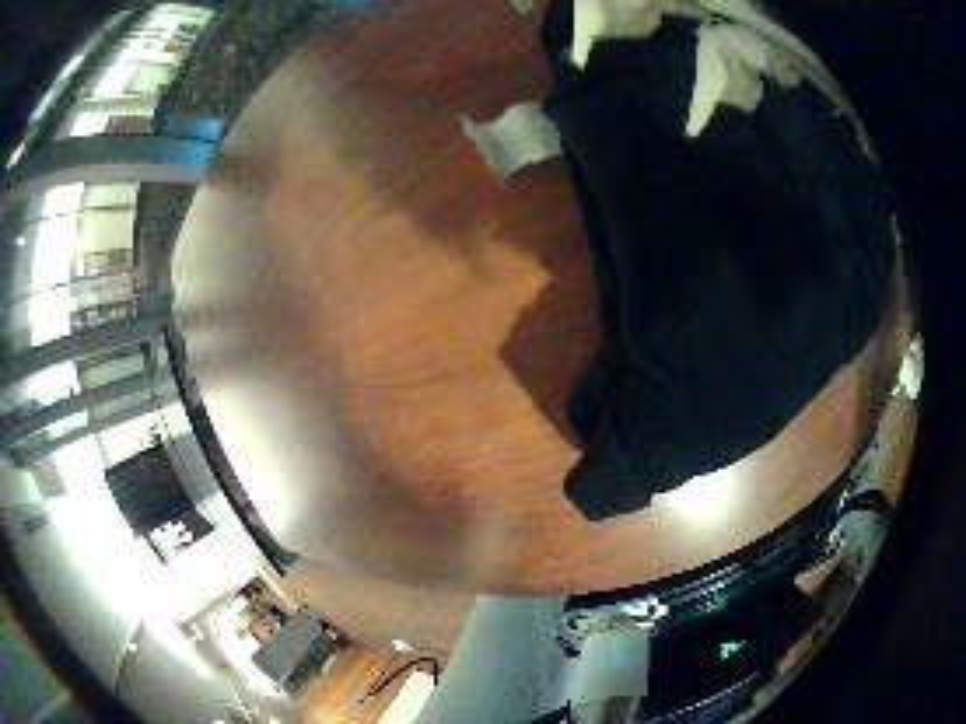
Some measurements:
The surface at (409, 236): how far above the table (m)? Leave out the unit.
0.000
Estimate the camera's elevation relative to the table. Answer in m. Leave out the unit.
0.137
